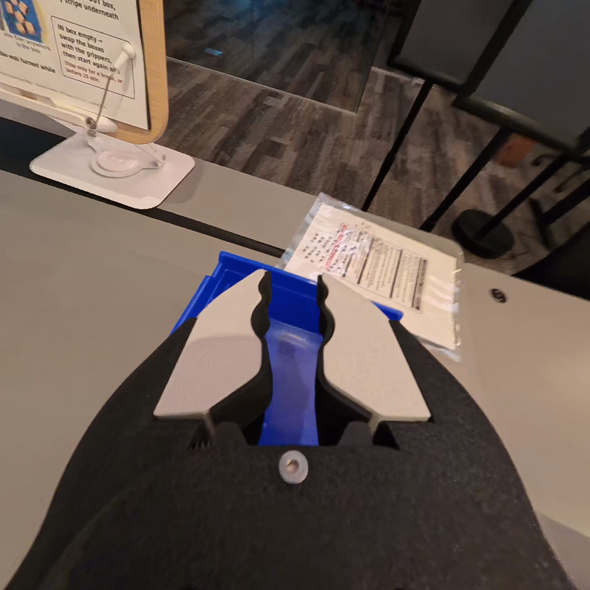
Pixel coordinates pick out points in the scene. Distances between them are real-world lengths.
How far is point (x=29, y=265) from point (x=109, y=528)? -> 18 inches
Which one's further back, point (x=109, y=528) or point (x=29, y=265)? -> Point (x=29, y=265)
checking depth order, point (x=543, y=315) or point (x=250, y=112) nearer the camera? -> Point (x=543, y=315)
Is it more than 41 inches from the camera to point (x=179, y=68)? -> Yes
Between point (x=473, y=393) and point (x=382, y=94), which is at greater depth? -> Point (x=382, y=94)
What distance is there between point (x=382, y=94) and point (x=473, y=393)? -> 129 inches
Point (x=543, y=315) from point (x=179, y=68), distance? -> 122 inches
